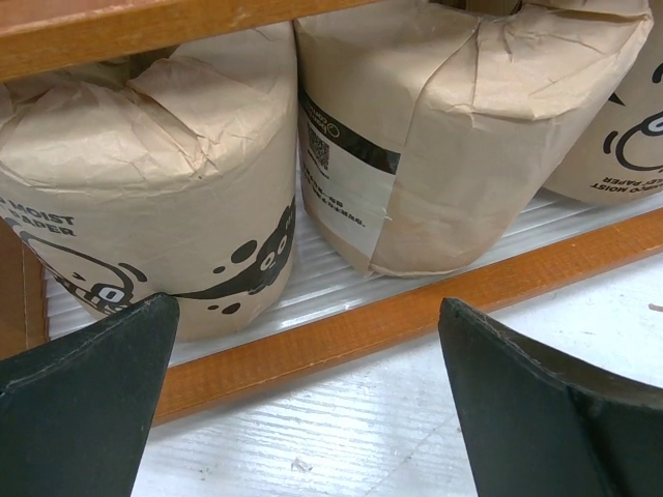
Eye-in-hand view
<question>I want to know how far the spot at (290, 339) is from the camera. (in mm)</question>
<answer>The depth is 192 millimeters.</answer>
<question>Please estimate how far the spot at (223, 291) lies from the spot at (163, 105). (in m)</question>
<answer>Estimated: 0.072 meters.</answer>
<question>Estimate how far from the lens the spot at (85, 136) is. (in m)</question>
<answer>Roughly 0.096 meters.</answer>
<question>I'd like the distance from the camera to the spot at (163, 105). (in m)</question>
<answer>The spot at (163, 105) sits about 0.101 meters away.</answer>
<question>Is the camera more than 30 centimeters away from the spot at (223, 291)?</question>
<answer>No</answer>
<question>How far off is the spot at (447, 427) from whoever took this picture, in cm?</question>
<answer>Around 19.9 centimeters.</answer>
